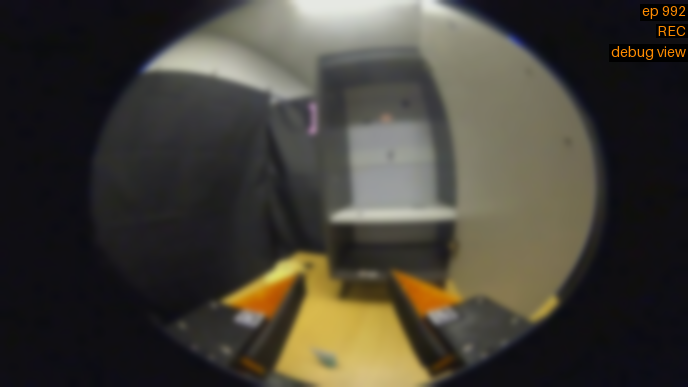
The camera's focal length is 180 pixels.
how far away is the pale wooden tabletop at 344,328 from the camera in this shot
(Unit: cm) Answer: 32.6 cm
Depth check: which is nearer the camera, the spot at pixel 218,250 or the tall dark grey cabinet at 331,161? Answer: the tall dark grey cabinet at 331,161
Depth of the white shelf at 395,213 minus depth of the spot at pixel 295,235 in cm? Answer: -59.9 cm
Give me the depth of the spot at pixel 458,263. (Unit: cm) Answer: 32.6 cm
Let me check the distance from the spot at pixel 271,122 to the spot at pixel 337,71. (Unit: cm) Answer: 84.7 cm
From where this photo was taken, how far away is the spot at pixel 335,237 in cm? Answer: 46.6 cm
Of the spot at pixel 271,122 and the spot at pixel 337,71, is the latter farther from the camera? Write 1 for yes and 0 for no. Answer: 0
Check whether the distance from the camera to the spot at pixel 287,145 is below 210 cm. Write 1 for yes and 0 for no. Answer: 1
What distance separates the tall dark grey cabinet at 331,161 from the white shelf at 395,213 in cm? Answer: 24.2 cm
